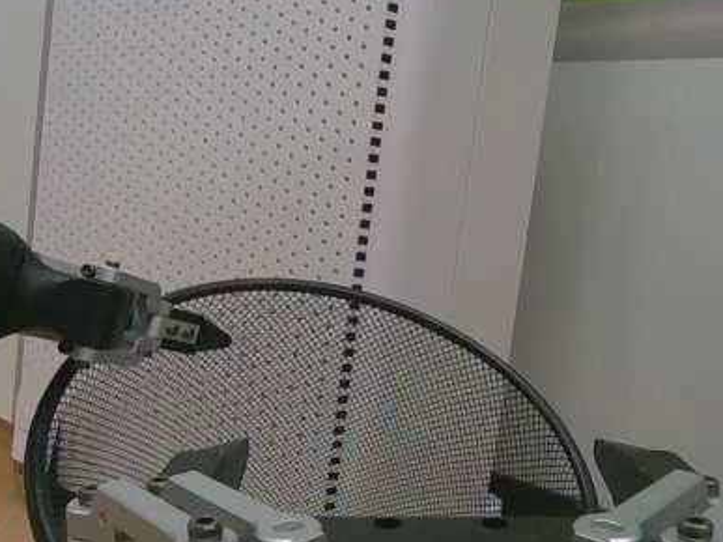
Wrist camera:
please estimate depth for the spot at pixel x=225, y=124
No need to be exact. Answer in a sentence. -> From the viewpoint of this photo, the spot at pixel x=225, y=124 is 28 inches away.
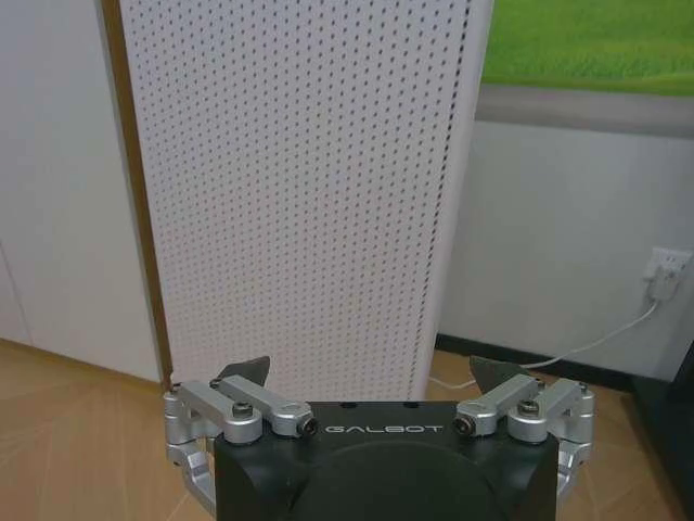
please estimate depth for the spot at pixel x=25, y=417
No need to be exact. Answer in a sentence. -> From the viewpoint of this photo, the spot at pixel x=25, y=417 is 40 inches away.
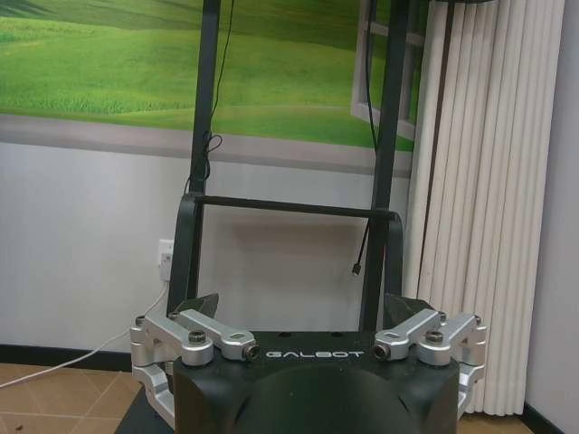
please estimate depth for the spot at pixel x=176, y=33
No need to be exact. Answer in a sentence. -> From the viewpoint of this photo, the spot at pixel x=176, y=33 is 42 inches away.
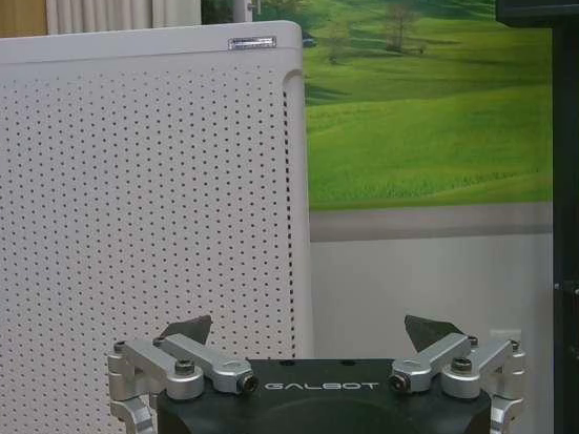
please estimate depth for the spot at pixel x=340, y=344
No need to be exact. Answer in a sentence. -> From the viewpoint of this photo, the spot at pixel x=340, y=344 is 45 inches away.
